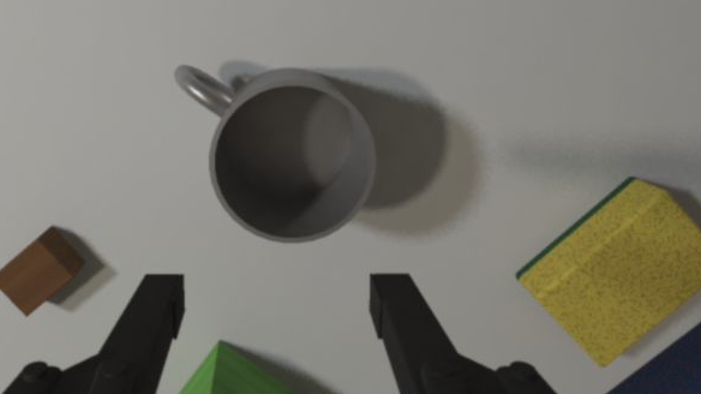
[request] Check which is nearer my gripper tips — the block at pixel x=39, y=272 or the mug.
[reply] mug
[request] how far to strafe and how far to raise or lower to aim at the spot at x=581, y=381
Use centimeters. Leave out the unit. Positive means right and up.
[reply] 21.3, -18.2
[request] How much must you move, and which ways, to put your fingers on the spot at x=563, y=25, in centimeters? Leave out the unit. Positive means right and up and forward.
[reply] 18.4, 6.2, 24.7
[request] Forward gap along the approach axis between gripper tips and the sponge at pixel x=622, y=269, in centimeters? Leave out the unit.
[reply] 20.7
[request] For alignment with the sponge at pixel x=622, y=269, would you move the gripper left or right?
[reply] right
